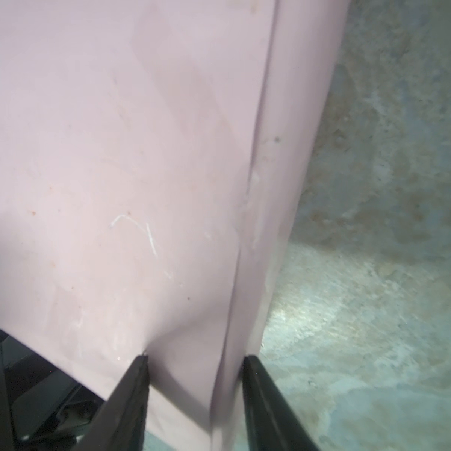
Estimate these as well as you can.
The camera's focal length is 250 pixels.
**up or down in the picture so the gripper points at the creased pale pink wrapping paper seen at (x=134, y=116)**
up

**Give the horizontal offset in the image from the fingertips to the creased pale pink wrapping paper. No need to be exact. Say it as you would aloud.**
two centimetres left

